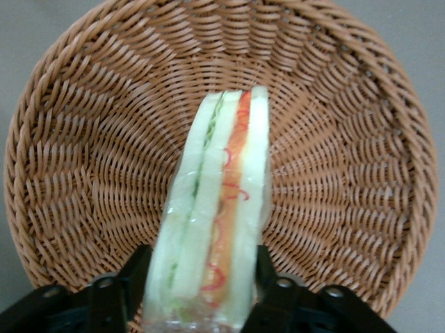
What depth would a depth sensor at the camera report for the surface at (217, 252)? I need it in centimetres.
About 14 centimetres.
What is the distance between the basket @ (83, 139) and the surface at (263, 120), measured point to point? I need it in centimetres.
About 15 centimetres.
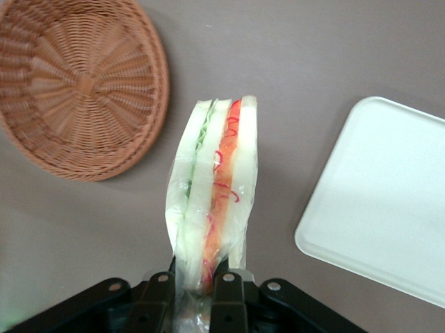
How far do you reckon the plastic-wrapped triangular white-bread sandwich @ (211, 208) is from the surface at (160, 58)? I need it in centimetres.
About 29 centimetres.
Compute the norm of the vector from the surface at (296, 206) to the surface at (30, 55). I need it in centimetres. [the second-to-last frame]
About 25 centimetres.
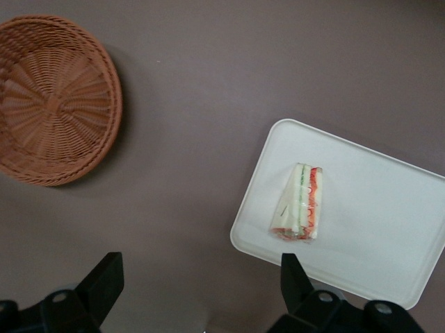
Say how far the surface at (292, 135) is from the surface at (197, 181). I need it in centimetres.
About 20 centimetres.
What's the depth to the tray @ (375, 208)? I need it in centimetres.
About 50 centimetres.
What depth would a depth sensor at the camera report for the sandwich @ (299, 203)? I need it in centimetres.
About 44 centimetres.
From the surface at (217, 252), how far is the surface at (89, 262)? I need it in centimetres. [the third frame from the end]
About 14 centimetres.
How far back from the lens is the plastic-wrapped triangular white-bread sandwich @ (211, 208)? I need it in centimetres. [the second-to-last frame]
About 14 centimetres.
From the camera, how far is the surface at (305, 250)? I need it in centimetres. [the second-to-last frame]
About 44 centimetres.
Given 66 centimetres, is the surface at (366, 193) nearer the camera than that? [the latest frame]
Yes.
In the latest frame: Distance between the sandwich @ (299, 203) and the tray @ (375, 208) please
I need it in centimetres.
About 17 centimetres.
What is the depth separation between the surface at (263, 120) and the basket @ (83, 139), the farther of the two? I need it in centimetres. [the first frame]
About 5 centimetres.
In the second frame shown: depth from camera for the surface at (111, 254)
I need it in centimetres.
About 50 centimetres.
